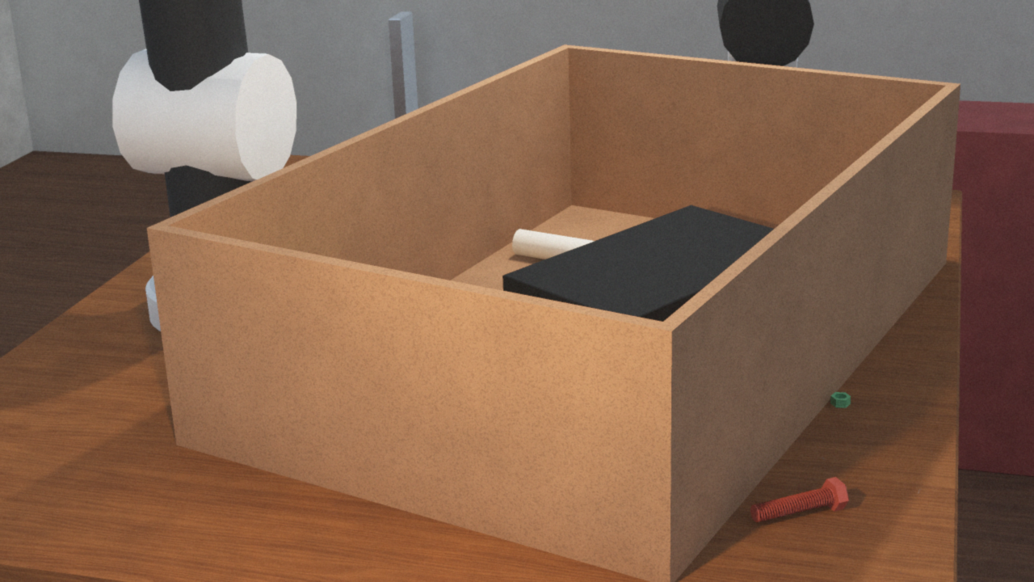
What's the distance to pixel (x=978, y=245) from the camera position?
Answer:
Roughly 2.64 m.
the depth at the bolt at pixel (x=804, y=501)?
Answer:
Roughly 0.97 m.
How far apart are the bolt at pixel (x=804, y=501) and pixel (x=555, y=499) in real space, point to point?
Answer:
Roughly 0.17 m.
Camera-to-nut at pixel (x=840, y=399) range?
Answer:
Roughly 1.11 m.
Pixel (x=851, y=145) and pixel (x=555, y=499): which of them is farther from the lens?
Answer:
Pixel (x=851, y=145).
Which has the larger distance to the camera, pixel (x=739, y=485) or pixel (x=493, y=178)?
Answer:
Pixel (x=493, y=178).
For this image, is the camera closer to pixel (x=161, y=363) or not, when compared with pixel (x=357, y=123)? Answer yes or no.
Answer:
Yes.
